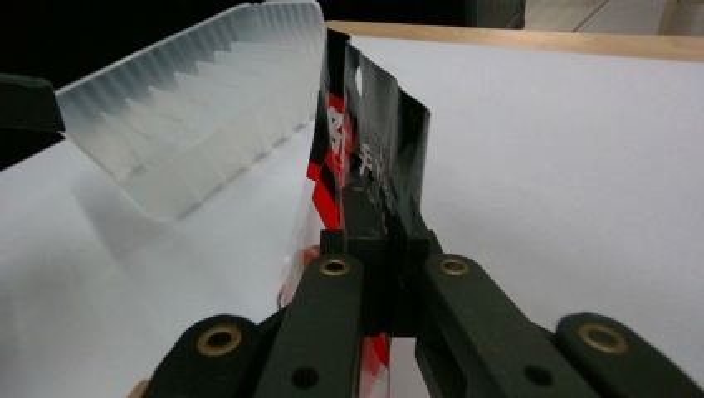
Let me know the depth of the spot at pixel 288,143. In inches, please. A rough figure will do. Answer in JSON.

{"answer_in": 13}

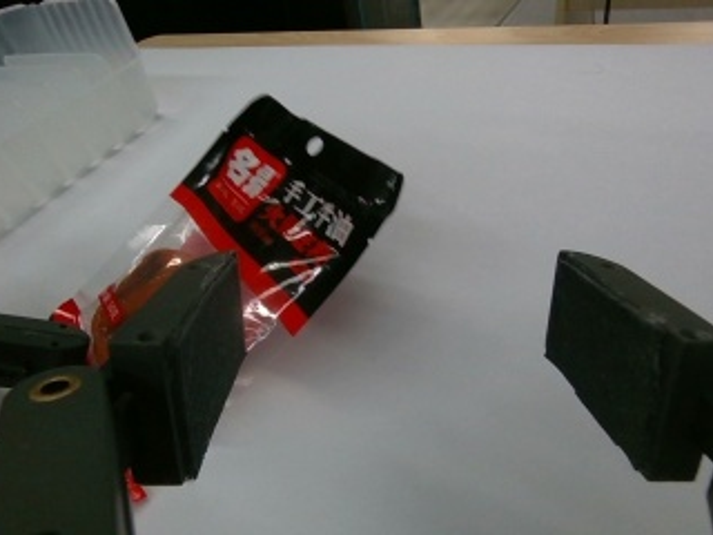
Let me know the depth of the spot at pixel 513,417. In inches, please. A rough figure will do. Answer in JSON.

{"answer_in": 6}

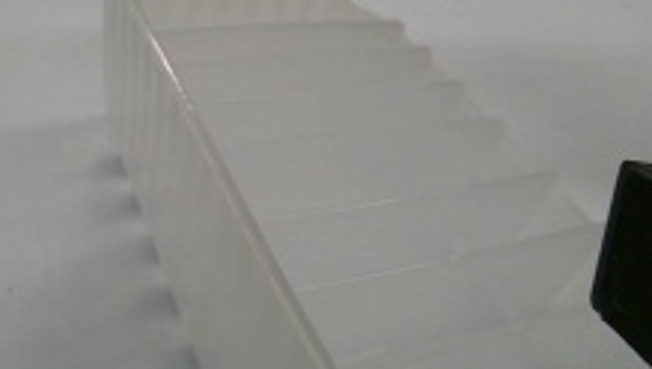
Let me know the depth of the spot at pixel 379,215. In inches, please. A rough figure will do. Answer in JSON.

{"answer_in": 9}

